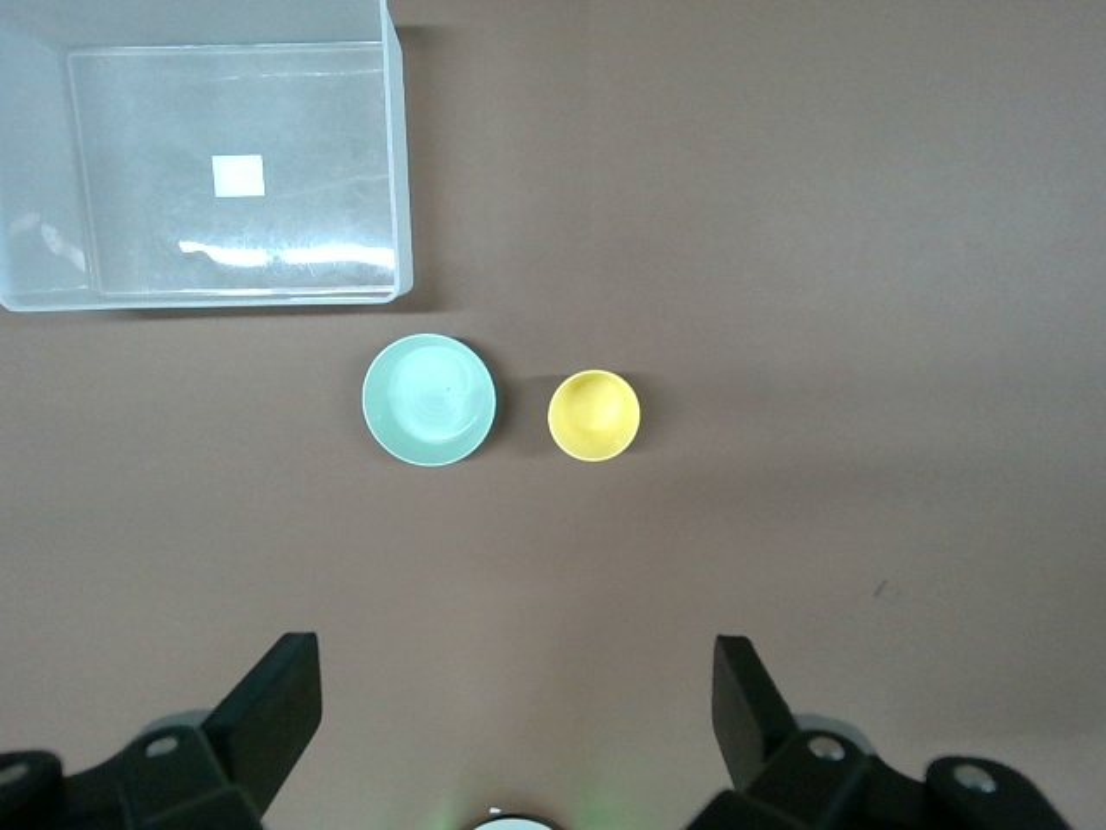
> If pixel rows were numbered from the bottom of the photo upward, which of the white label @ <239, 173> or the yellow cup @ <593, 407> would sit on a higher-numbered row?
the white label
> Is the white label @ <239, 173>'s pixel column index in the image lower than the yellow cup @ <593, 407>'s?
yes
